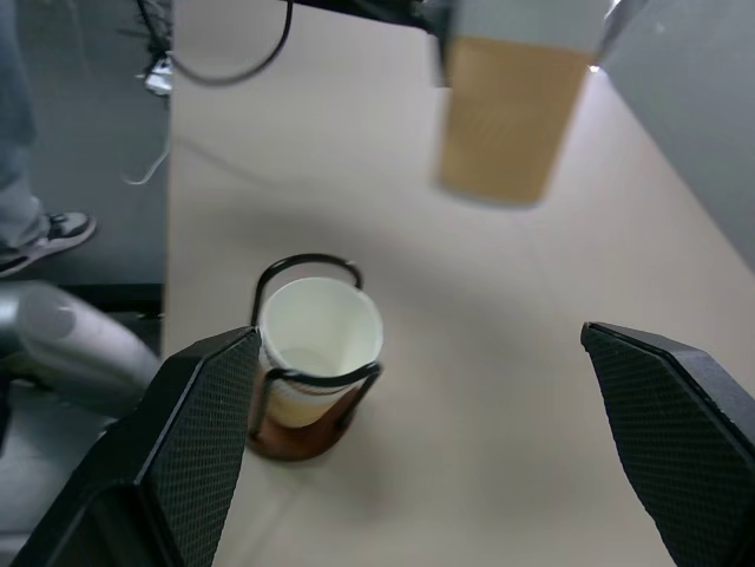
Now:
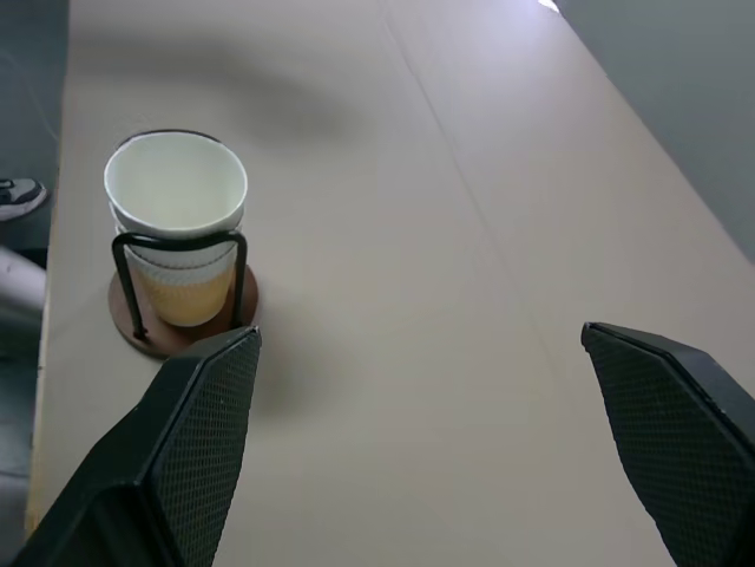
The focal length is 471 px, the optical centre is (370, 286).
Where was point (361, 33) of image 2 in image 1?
[428, 111]
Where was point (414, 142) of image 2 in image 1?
[482, 225]
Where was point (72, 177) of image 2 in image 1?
[180, 268]
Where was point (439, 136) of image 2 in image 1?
[505, 219]
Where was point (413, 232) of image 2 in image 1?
[487, 321]
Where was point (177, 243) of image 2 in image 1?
[323, 380]
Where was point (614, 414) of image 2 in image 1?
on the gripper
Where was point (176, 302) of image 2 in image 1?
[296, 413]
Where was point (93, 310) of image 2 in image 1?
hidden
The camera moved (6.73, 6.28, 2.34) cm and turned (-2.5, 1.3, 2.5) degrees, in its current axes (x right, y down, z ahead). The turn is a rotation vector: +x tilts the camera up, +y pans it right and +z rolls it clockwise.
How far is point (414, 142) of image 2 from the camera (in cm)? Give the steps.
Same point in image 1: (482, 225)
Lens distortion: small
Without the rotation = (482, 225) rotated by (2.5, -1.3, -2.5) degrees = (468, 200)
Shift in y = 200 - 142 = 58 px
Pixels from centre = 200 - 286 = -86 px
Depth = (focal length * move down - pixels from centre * move ahead) / shift = (471 * 6.28 - (-86) * 2.34) / 58 = (2957.88 - (-201.24)) / 58 = 3159.12 / 58 = 54.5 cm
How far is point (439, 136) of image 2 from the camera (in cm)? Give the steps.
Same point in image 1: (505, 219)
Lens distortion: small
Without the rotation = (505, 219) rotated by (2.5, -1.3, -2.5) degrees = (491, 193)
Shift in y = 193 - 136 = 57 px
Pixels from centre = 193 - 286 = -93 px
Depth = (focal length * move down - pixels from centre * move ahead) / shift = (471 * 6.28 - (-93) * 2.34) / 57 = (2957.88 - (-217.62)) / 57 = 3175.5 / 57 = 55.7 cm
